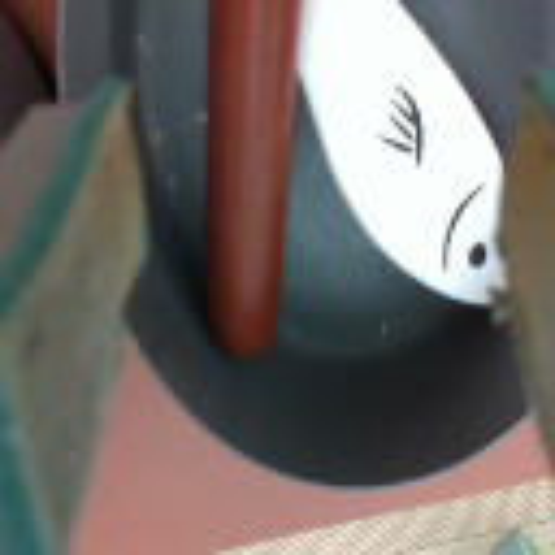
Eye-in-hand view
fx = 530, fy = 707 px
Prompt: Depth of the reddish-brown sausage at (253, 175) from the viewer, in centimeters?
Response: 12

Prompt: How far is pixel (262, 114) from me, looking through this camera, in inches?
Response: 4

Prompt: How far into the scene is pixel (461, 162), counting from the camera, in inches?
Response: 5

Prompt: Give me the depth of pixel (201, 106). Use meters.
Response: 0.13

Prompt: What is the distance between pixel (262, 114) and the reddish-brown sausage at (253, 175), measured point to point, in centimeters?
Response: 1

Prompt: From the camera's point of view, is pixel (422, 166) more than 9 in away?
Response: No

